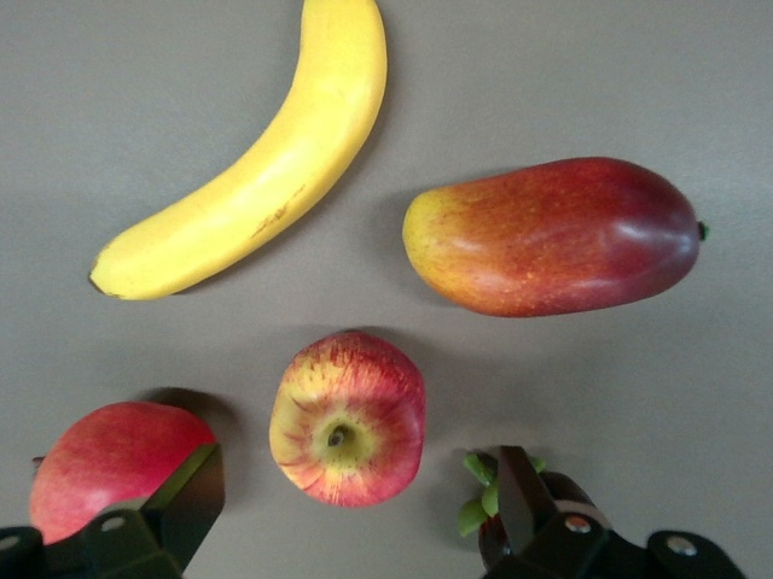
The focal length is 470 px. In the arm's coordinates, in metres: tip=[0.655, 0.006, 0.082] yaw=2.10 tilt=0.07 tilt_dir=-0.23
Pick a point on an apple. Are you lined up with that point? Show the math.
Apple: at (347, 416)
Going straight down, the gripper lands at: (367, 440)
Offset right in the picture ≈ -0.008 m
Offset up in the picture ≈ 0.010 m
Picture right, in the arm's axes = (cos(yaw), sin(yaw)) = (cos(2.10), sin(2.10)) = (-0.505, 0.863)
Picture up, in the arm's axes = (-sin(yaw), cos(yaw)) = (-0.863, -0.505)
Move = offset right × picture right + offset up × picture up = -0.008 × (-0.505, 0.863) + 0.010 × (-0.863, -0.505) = (-0.005, -0.012) m
Target = tip + move = (0.655, 0.006) + (-0.005, -0.012) = (0.650, -0.006) m
Length of the move = √((-0.005)² + (-0.012)²) = 0.013 m
Lined up (within 0.02 m)? 0.013 < 0.02, so yes
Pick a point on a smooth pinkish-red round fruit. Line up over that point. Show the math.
Smooth pinkish-red round fruit: at (116, 455)
Going straight down, the gripper lands at: (367, 440)
Offset right in the picture ≈ -0.110 m
Offset up in the picture ≈ -0.010 m
Picture right, in the arm's axes = (cos(yaw), sin(yaw)) = (cos(2.10), sin(2.10)) = (-0.505, 0.863)
Picture up, in the arm's axes = (-sin(yaw), cos(yaw)) = (-0.863, -0.505)
Move = offset right × picture right + offset up × picture up = -0.110 × (-0.505, 0.863) + (-0.010) × (-0.863, -0.505) = (0.064, -0.090) m
Target = tip + move = (0.655, 0.006) + (0.064, -0.090) = (0.719, -0.084) m
Length of the move = √(0.064² + (-0.090)²) = 0.110 m
Lined up to begin with (within 0.02 m)? 0.110 ≥ 0.02, so no
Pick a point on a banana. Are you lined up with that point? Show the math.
Banana: at (215, 226)
Going straight down, the gripper lands at: (367, 440)
Offset right in the picture ≈ -0.066 m
Offset up in the picture ≈ 0.087 m
Picture right, in the arm's axes = (cos(yaw), sin(yaw)) = (cos(2.10), sin(2.10)) = (-0.505, 0.863)
Picture up, in the arm's axes = (-sin(yaw), cos(yaw)) = (-0.863, -0.505)
Move = offset right × picture right + offset up × picture up = -0.066 × (-0.505, 0.863) + 0.087 × (-0.863, -0.505) = (-0.042, -0.101) m
Target = tip + move = (0.655, 0.006) + (-0.042, -0.101) = (0.613, -0.095) m
Length of the move = √((-0.042)² + (-0.101)²) = 0.109 m
Lined up (within 0.02 m)? 0.109 ≥ 0.02, so no
